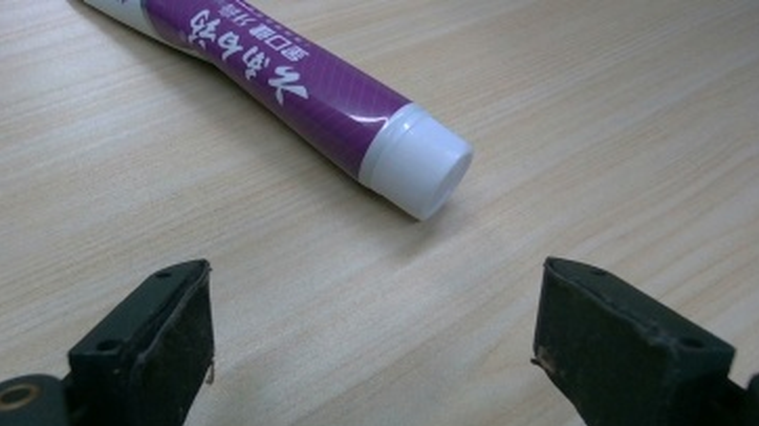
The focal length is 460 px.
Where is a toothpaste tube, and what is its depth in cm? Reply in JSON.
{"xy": [315, 95], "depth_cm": 13.9}
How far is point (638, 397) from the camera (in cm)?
6.8
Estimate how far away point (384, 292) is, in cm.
13.6
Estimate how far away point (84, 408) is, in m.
0.062
